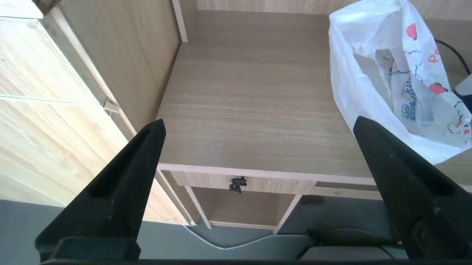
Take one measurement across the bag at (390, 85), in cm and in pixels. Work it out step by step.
Physical span: about 22.5 cm
Opposite edges: (339, 111), (442, 60)
Apparent span = sqrt((442 - 339)^2 + (111 - 60)^2) = 115 px
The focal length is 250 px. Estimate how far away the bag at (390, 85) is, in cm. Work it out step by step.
Distance = focal length * physical span / apparent span = 250 * 22.5 / 115 = 48.9 cm
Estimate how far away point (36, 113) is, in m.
0.378
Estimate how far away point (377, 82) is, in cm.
52.4
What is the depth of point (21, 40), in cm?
25.6
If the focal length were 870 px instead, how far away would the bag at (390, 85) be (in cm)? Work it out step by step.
Distance = focal length * physical span / apparent span = 870 * 22.5 / 115 = 170.2 cm
